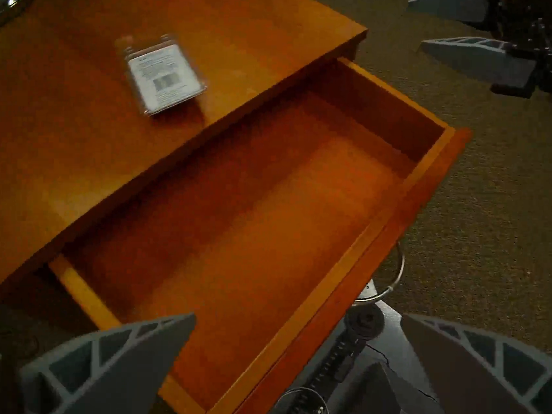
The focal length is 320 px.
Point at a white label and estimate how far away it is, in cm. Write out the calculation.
Pixel: (166, 81)
Edge pixels: (137, 88), (189, 66)
Size in pixels = sqrt((189 - 137)**2 + (88 - 66)**2) = 56 px
Physical size ~ 5.8 cm
Distance from the camera = focal length * physical size / size in pixels = 320 * 5.8 / 56 = 33.1 cm
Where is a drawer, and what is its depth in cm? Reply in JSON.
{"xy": [262, 236], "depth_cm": 37.6}
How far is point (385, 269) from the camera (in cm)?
95.2
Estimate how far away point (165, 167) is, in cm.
29.7
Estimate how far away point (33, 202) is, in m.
0.24
